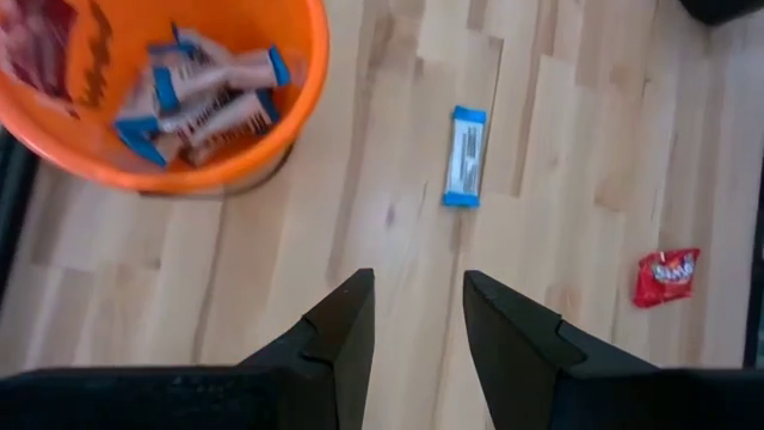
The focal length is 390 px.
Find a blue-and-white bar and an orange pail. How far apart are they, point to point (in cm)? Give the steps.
Blue-and-white bar: pixel (464, 155), depth ≈ 36.4 cm
Orange pail: pixel (179, 108), depth ≈ 27.0 cm
Gap in the image plane ≈ 22.0 cm
Depth gap = 36.4 − 27.0 = 9.4 cm
Straight-line distance = √(gap in the image plane² + depth gap²) = √(22.0² + 9.4²) = 23.9 cm
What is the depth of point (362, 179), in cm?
35.1
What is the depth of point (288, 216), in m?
0.334
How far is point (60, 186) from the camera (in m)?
0.293
